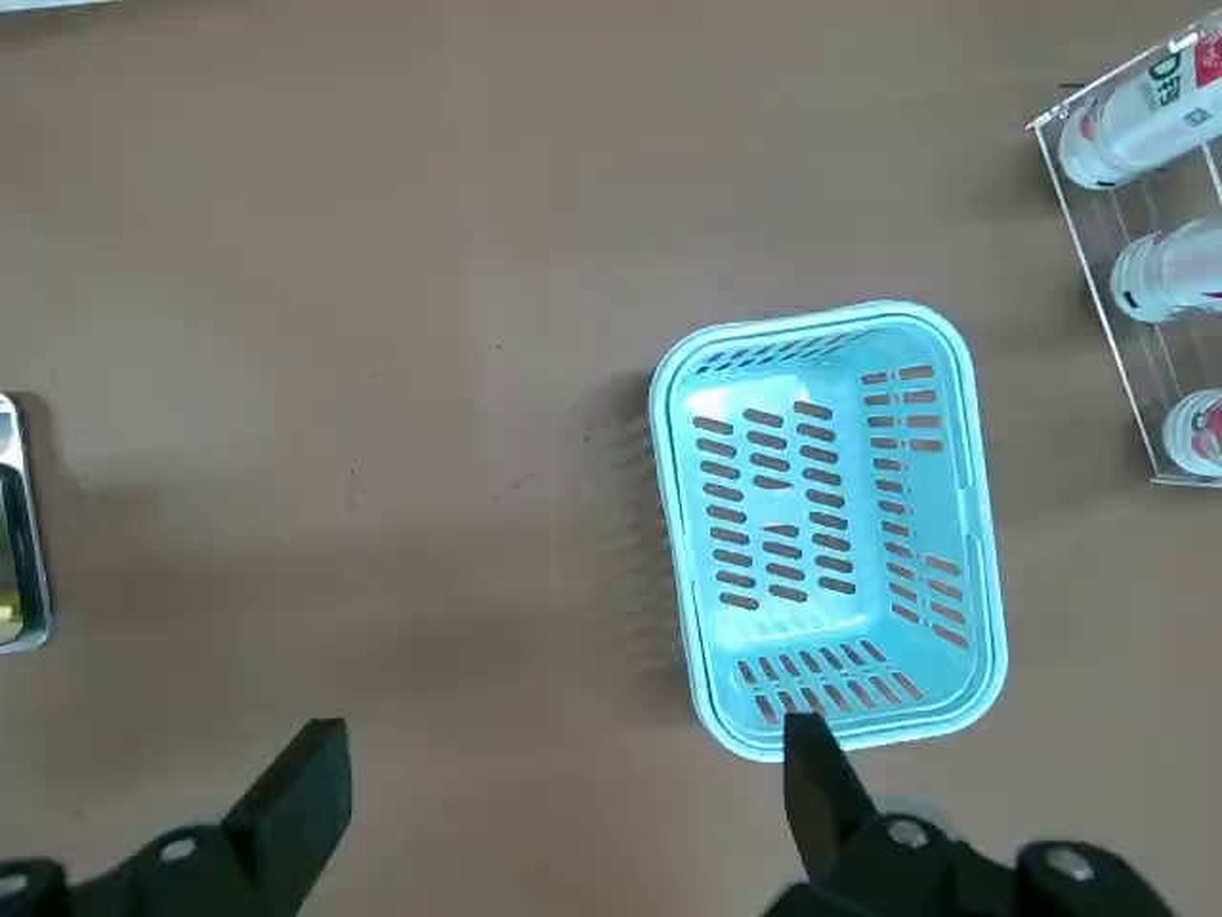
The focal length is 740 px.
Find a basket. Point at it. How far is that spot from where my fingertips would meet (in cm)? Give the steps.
Where the fingertips would meet: pixel (572, 720), depth: about 15.6 cm
Basket: pixel (821, 447), depth: about 59.6 cm
Ahead = object depth - fingertip depth = 59.6 - 15.6 = 44.0 cm
Right of the fingertips: about 17.7 cm
Down from the fingertips: about -6.6 cm
Straight-line distance = sqrt(ahead^2 + right^2 + down^2) = sqrt(44.0^2 + 17.7^2 + (-6.6)^2) = 47.9 cm
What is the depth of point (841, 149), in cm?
58.7
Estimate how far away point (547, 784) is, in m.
0.61
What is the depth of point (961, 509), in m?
0.47
